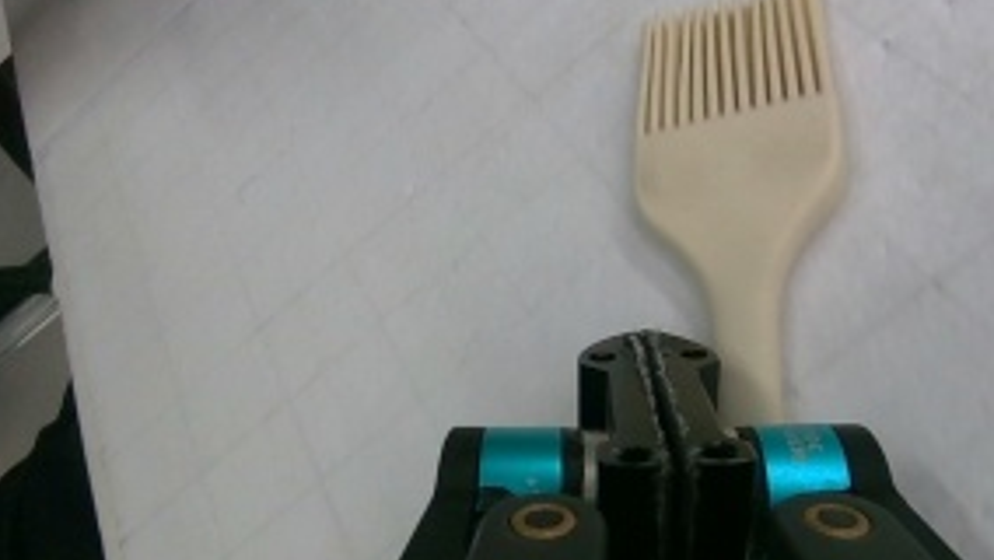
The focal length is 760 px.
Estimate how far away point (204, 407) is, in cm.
15.7
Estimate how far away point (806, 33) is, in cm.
12.1
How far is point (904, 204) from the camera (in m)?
0.109
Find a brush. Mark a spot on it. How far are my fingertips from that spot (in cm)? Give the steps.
Where the fingertips would meet: pixel (624, 414), depth: about 11.2 cm
Brush: pixel (740, 124), depth: about 11.6 cm
Ahead = object depth - fingertip depth = 11.6 - 11.2 = 0.4 cm
Right of the fingertips: about 1.8 cm
Down from the fingertips: about -4.4 cm
Total distance = sqrt(ahead^2 + right^2 + down^2) = sqrt(0.4^2 + 1.8^2 + (-4.4)^2) = 4.8 cm
